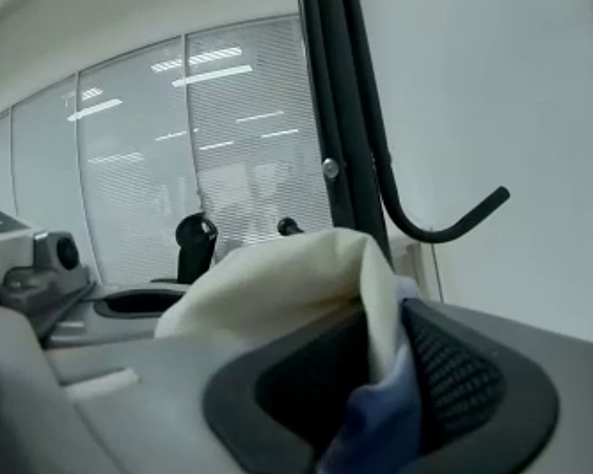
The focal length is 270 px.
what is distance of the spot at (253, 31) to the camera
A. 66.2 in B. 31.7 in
A. 66.2 in
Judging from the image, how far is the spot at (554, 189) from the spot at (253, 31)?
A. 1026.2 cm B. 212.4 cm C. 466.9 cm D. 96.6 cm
B. 212.4 cm
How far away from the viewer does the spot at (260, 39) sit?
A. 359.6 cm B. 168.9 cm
B. 168.9 cm
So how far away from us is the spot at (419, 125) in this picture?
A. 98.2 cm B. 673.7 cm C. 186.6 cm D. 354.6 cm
A. 98.2 cm
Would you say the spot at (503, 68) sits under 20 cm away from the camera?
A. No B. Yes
A. No
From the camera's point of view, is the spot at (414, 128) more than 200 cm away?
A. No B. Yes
A. No
